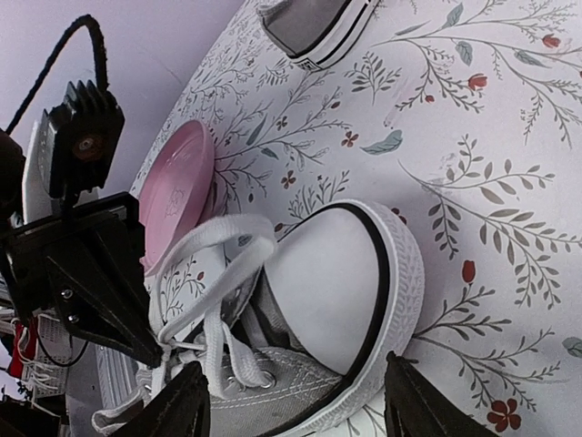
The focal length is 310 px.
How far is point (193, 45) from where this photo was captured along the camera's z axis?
0.595 meters

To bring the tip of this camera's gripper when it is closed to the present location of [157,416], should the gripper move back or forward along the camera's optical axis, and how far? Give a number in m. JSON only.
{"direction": "back", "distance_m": 0.033}

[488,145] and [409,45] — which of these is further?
[409,45]

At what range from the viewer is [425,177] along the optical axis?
14.6 centimetres

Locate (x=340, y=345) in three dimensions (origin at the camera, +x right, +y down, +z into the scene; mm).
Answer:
(18, 48, 109)

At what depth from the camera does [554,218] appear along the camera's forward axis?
0.094 meters

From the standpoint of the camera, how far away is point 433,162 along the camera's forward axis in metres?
0.145

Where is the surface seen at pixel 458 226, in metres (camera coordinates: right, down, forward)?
(0.074, 0.004, 0.125)

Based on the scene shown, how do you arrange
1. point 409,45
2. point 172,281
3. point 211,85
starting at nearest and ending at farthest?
point 409,45
point 172,281
point 211,85

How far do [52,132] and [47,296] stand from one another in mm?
104

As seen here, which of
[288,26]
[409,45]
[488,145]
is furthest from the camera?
[288,26]

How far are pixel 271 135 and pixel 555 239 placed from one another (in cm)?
22.3

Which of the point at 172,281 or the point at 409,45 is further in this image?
the point at 172,281

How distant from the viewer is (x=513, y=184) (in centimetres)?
11.1

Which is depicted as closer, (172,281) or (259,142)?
(259,142)

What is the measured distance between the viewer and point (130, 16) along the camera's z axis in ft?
1.629

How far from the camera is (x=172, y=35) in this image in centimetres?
56.1

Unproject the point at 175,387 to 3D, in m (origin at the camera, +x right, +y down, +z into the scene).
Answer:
(-0.033, 0.048, 0.074)

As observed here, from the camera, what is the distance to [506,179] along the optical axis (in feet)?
0.374

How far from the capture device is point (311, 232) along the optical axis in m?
0.130

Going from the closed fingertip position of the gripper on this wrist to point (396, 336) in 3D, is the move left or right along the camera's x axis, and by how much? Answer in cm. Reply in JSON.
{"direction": "right", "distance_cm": 3.7}

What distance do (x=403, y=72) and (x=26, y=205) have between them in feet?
0.790

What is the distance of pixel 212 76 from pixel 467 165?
44.1 centimetres

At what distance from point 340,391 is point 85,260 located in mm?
135

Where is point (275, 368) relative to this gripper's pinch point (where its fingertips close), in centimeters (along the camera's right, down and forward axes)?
(-0.9, 1.0, 2.5)

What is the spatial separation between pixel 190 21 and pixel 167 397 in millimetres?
715

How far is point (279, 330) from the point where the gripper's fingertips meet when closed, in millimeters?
32
